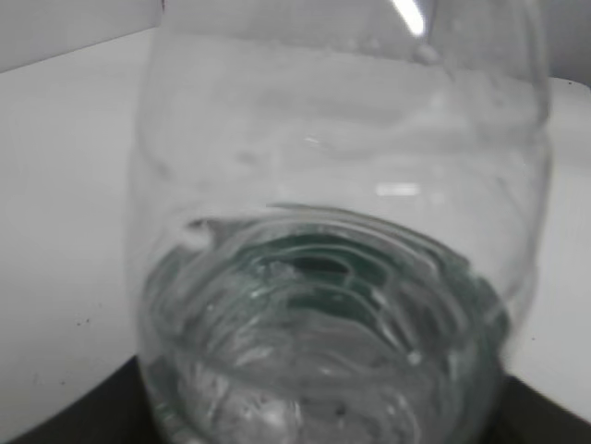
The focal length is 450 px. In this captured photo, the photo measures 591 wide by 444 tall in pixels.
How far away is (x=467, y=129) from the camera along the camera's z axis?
0.387m

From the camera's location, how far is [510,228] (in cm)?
27.5

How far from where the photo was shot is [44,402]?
0.516 feet

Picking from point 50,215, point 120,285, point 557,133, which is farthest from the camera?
point 557,133

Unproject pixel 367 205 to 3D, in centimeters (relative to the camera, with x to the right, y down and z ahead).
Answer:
(4.5, -0.1, 28.5)

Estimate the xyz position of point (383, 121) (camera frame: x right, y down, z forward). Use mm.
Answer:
(75, -72, 387)

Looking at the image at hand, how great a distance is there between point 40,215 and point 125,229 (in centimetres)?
4.8

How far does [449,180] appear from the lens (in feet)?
1.040

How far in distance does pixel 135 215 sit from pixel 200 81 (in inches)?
7.80

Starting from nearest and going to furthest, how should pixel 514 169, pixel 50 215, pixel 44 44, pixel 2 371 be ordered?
pixel 2 371 < pixel 50 215 < pixel 514 169 < pixel 44 44

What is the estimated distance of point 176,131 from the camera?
1.128ft

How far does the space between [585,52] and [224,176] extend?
44.8 cm

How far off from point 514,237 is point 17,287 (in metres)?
0.260

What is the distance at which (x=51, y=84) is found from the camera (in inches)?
16.18

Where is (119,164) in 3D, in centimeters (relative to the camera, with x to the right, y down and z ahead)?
(-11.7, -2.8, 30.3)

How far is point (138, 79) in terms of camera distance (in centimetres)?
44.8

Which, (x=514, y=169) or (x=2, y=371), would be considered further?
(x=514, y=169)

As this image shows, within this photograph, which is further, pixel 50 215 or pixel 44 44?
pixel 44 44

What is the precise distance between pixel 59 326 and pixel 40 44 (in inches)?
15.60

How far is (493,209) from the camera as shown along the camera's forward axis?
0.292m

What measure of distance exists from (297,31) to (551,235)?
1.044 feet

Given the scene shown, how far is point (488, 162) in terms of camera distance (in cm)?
34.4

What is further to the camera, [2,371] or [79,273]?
[79,273]
